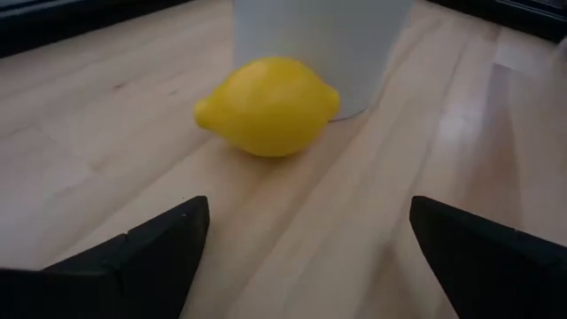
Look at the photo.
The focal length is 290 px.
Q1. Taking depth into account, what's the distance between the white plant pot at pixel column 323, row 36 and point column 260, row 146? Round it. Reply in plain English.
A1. It's about 2 inches.

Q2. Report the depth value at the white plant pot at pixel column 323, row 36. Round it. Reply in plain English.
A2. Roughly 5 inches from the viewpoint.

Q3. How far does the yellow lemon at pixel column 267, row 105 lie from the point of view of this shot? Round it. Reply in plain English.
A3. The camera is 4 inches from the yellow lemon at pixel column 267, row 105.

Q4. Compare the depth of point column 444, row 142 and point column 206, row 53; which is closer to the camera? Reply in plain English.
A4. Point column 444, row 142.

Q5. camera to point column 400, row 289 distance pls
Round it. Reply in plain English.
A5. The camera is 4 inches from point column 400, row 289.

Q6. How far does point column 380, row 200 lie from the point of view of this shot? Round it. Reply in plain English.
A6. Around 5 inches.

